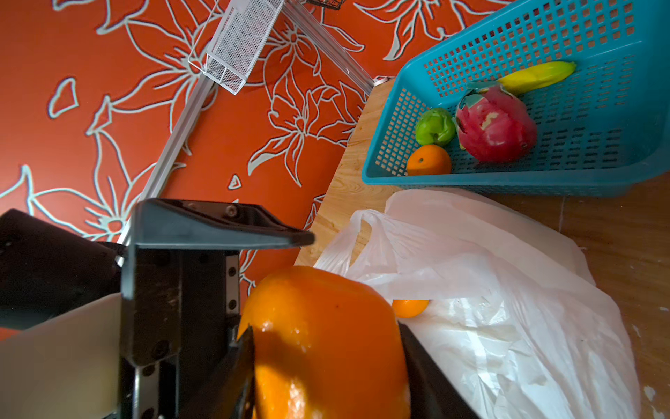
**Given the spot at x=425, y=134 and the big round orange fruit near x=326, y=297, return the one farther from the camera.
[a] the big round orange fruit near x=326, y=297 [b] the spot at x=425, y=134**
b

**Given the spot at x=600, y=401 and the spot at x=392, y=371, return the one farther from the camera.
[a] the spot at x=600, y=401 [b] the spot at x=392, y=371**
a

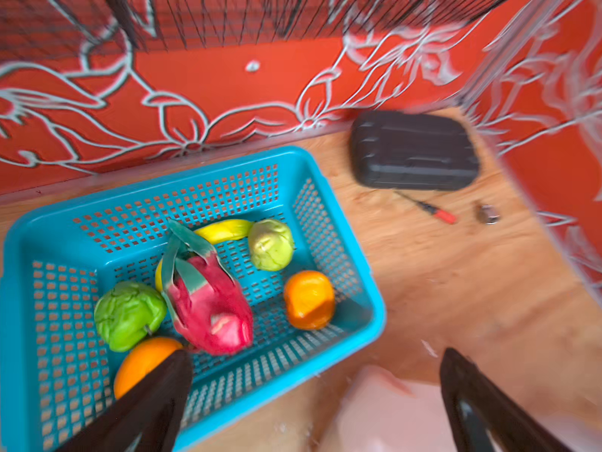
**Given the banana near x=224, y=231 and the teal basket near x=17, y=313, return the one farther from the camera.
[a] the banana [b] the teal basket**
a

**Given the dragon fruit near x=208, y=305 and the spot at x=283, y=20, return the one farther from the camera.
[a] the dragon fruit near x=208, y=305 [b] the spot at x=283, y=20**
b

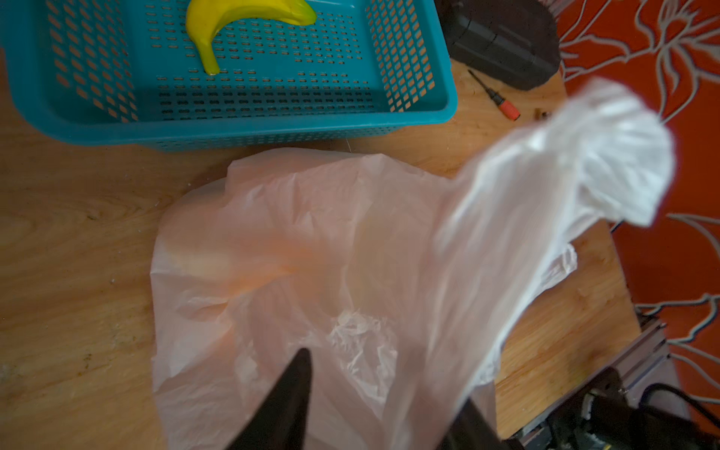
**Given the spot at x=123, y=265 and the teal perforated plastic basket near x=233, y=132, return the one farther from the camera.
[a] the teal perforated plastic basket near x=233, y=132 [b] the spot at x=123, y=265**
b

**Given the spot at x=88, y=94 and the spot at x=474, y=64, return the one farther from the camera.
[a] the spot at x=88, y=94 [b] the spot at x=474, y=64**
b

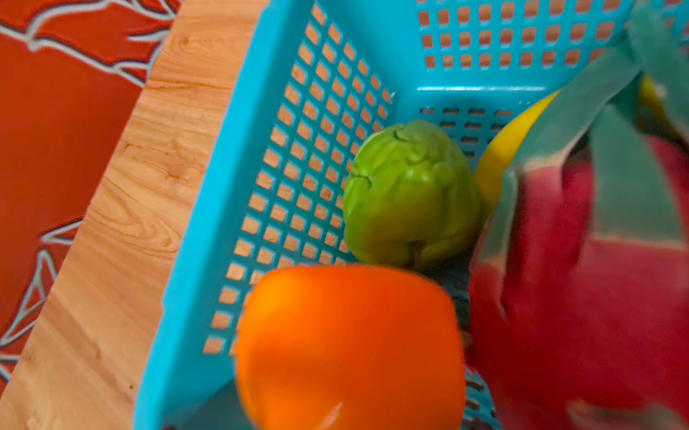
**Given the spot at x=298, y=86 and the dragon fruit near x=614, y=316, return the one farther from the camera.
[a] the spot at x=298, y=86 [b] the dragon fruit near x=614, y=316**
a

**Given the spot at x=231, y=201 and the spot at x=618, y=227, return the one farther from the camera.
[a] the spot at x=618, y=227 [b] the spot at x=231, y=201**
b

